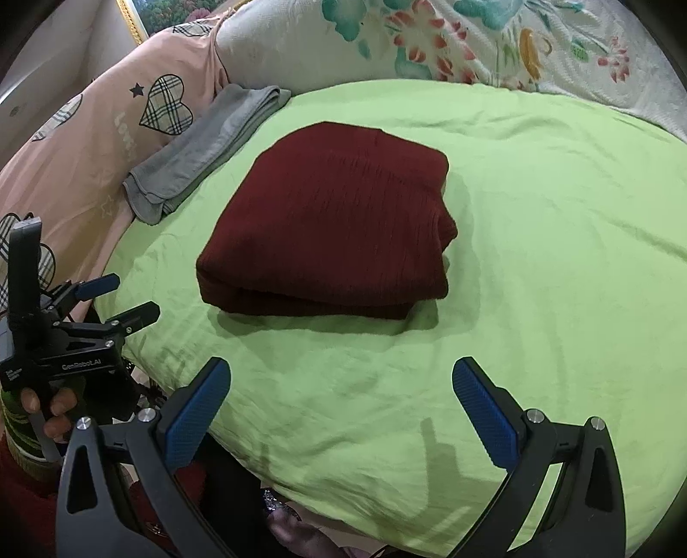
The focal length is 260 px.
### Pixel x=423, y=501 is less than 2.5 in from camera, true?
No

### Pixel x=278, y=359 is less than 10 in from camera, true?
Yes

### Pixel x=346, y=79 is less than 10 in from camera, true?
No

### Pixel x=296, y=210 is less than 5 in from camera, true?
No

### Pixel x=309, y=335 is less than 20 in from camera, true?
Yes

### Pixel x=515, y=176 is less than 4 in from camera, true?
No

